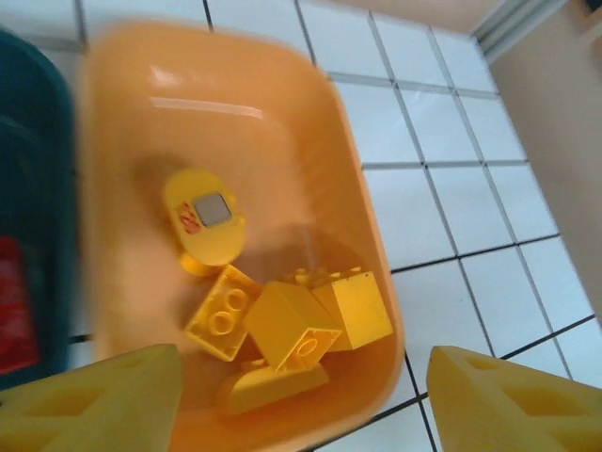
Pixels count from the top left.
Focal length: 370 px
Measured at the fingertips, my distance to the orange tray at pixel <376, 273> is 15cm.
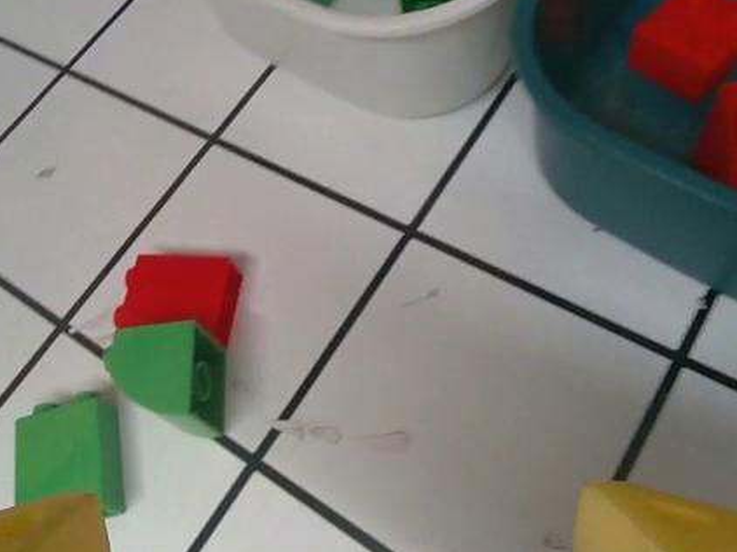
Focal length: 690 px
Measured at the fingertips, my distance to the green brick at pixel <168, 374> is 13cm.
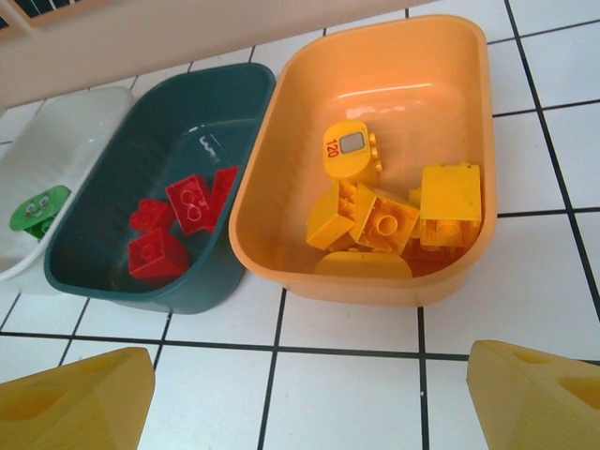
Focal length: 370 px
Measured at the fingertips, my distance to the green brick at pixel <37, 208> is 35cm.
